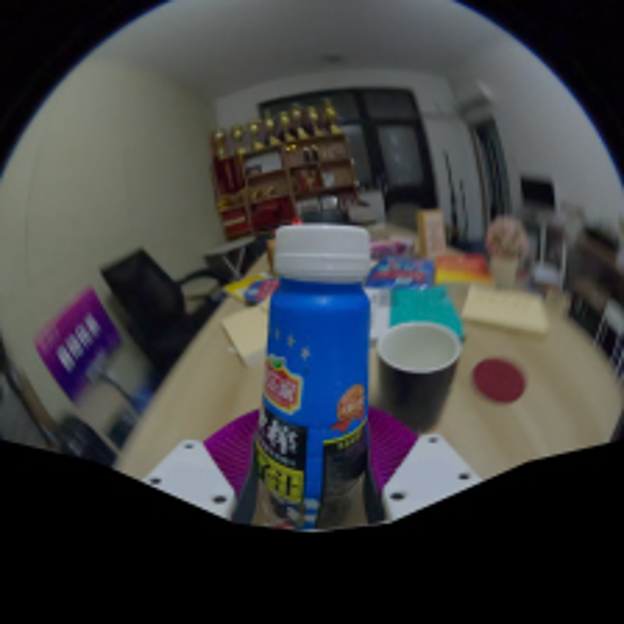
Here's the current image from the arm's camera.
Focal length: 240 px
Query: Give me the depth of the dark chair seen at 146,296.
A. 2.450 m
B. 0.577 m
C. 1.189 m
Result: C. 1.189 m
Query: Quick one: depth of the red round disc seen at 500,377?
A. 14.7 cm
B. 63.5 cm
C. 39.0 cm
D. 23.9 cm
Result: D. 23.9 cm
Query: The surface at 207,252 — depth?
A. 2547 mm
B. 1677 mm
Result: A. 2547 mm
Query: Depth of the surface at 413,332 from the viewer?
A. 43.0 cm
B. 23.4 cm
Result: B. 23.4 cm
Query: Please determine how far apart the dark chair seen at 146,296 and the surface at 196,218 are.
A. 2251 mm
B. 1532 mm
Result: B. 1532 mm
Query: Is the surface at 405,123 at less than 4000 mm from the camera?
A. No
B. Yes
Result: B. Yes
